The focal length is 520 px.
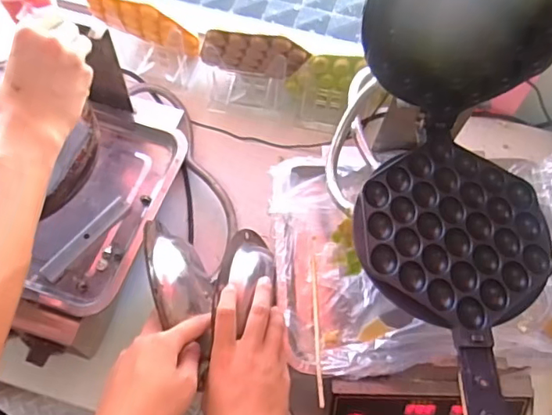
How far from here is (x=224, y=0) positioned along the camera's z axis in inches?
28.18

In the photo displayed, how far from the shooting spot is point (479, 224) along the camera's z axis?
0.52m

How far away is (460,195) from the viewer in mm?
523

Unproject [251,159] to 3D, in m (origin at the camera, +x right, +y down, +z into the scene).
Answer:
(-0.038, -0.073, 0.787)

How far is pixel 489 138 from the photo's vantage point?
2.740ft

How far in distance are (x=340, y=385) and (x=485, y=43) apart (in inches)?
14.50

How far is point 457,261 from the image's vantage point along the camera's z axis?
496mm

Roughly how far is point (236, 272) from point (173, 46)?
0.41 metres

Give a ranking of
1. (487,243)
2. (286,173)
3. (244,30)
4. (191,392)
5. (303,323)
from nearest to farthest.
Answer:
(191,392), (487,243), (303,323), (286,173), (244,30)

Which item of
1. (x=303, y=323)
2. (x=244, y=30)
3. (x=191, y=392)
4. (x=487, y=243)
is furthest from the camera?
(x=244, y=30)

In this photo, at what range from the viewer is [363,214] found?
0.51 metres

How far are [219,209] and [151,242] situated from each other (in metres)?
0.22

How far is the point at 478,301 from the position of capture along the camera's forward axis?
1.555ft

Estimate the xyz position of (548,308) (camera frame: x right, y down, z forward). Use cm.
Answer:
(31.0, 11.4, 58.7)

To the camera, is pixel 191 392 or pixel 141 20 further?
pixel 141 20

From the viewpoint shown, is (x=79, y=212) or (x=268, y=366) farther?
(x=79, y=212)

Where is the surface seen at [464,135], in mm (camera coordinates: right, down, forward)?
(307, -117, 845)

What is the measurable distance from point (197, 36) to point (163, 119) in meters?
0.15

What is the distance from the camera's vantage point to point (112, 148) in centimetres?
67.5

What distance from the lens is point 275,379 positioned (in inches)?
18.48

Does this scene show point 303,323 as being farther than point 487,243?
Yes

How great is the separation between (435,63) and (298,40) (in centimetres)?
25.1

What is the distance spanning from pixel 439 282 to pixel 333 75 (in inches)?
14.46
